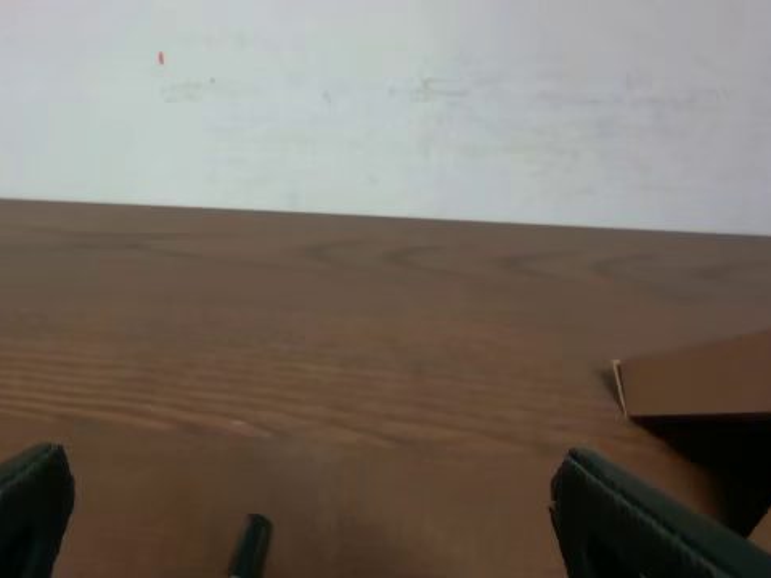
1. Q: how far are the fingertips from the cardboard @ (725, 390) in centimetres?
27.5
